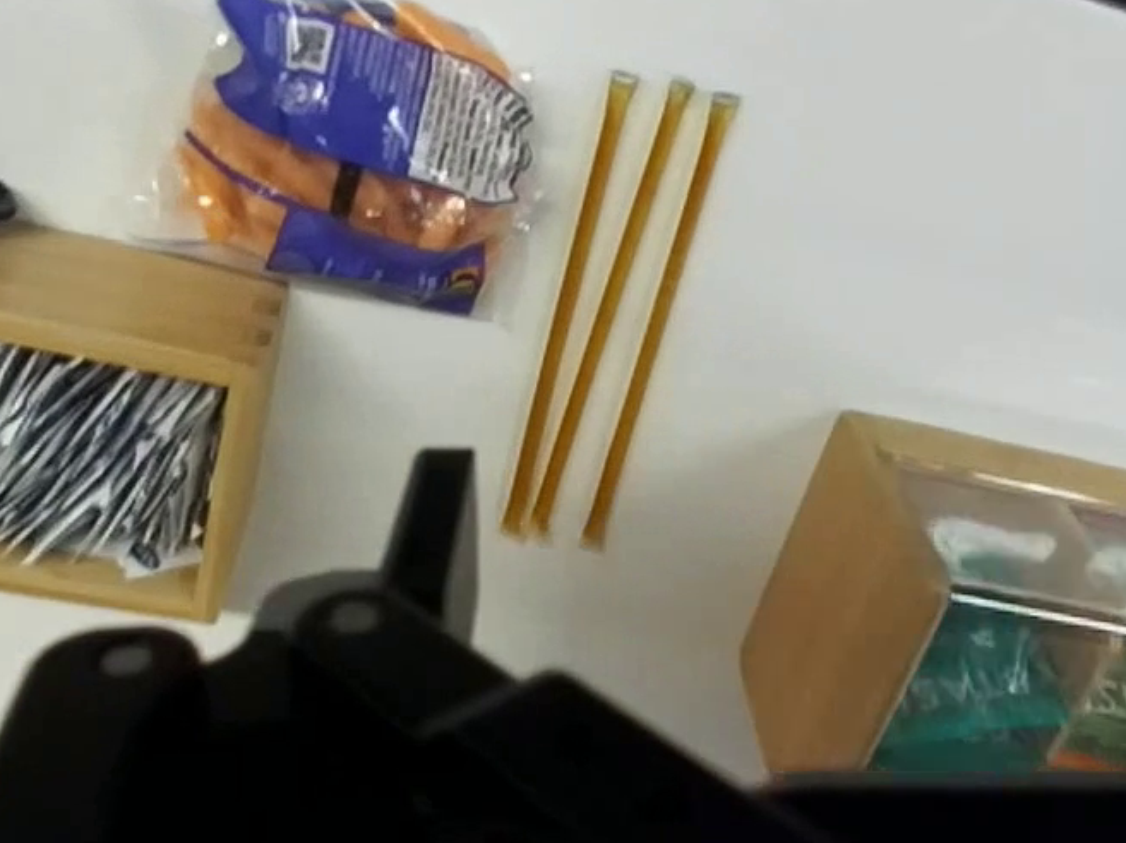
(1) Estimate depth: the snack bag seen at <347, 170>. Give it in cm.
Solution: roughly 34.8 cm
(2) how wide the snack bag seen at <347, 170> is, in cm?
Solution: roughly 9.6 cm
